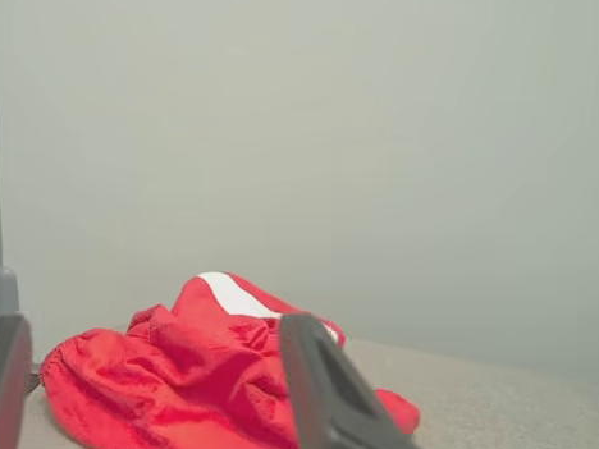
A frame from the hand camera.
Between pixel [388, 285] and pixel [243, 303], the more distant from the lens is pixel [388, 285].
Measured in 3D, the distance from pixel [370, 232] to pixel [501, 122] is seven inches.
Compared with pixel [327, 361], pixel [142, 49] is farther from the lens by twenty-eight inches.
Checking pixel [501, 122] against pixel [228, 386], the farther from the camera turns out to be pixel [501, 122].
